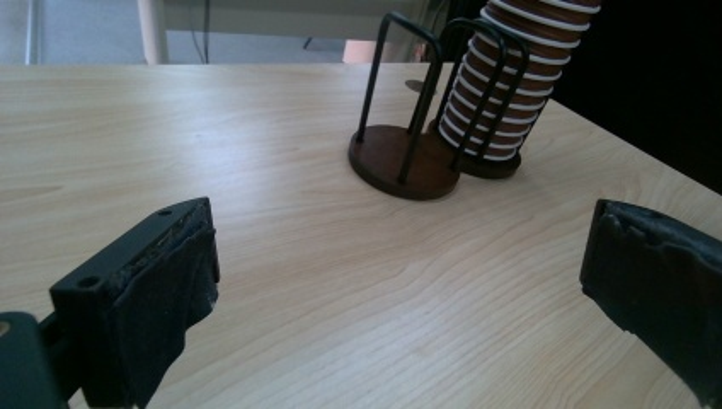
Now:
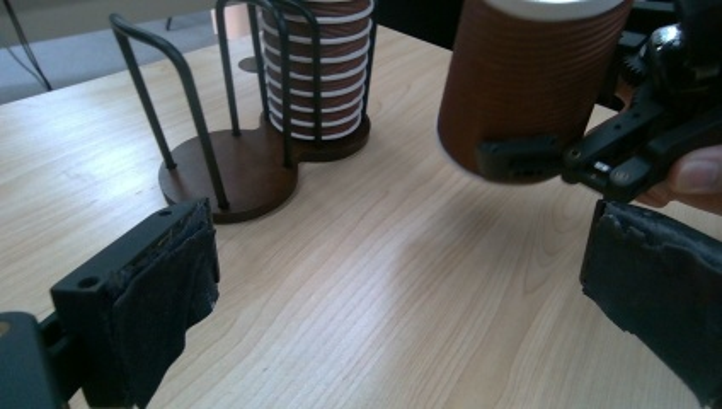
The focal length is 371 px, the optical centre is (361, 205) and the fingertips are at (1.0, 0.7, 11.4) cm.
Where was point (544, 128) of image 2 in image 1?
out of view
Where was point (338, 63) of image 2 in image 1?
[526, 96]
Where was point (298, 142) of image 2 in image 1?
[461, 154]
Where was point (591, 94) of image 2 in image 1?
out of view
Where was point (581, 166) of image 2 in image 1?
out of view
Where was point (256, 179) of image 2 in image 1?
[428, 170]
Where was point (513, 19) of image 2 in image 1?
out of view
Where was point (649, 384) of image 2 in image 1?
out of view
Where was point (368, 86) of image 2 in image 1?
[532, 126]
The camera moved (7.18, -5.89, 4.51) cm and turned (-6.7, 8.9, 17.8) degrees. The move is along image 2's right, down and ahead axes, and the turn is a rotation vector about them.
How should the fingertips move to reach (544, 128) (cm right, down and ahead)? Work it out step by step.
Same point in image 1: out of view, so can't triangulate
Estimated depth ≈ 19.1 cm
Right of the camera = (x - centre x) × depth / focal length = (544 - 361) × 19.1 / 371 = 9.4 cm
Down from the camera = (y - centre y) × depth / focal length = (128 - 205) × 19.1 / 371 = -4.0 cm
Offset = (right, down, depth) - fingertips = (9.4, -4.0, 19.1) - (1.0, 0.7, 11.4) = (8.4, -4.7, 7.7) cm
Between the fingers? no
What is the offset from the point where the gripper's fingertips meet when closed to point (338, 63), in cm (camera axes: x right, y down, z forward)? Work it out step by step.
Same point in image 1: (526, 96)
Lens distortion: small
Without the rotation = (526, 96) rotated by (6.7, -8.9, -17.8) degrees = (421, 17)
Shift in x = 421 - 338 = 83 px
Pixels from centre = 421 - 361 = 60 px
Depth = (focal length × move right - pixels from centre × move ahead) / shift = (371 × 7.18 - 60 × 4.51) / 83 = (2663.78 - 270.6) / 83 = 2393.18 / 83 = 28.8 cm
Right of the camera = (x - centre x) × depth / focal length = (338 - 361) × 28.8 / 371 = -1.8 cm
Down from the camera = (y - centre y) × depth / focal length = (63 - 205) × 28.8 / 371 = -11.0 cm
Offset = (right, down, depth) - fingertips = (-1.8, -11.0, 28.8) - (1.0, 0.7, 11.4) = (-2.8, -11.7, 17.4) cm
Between the fingers? no
